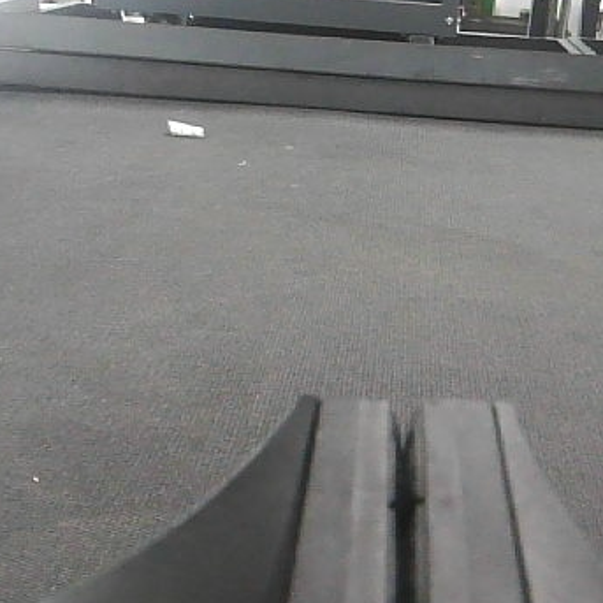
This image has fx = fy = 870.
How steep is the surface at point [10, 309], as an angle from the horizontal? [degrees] 0
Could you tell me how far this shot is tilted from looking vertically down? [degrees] 65
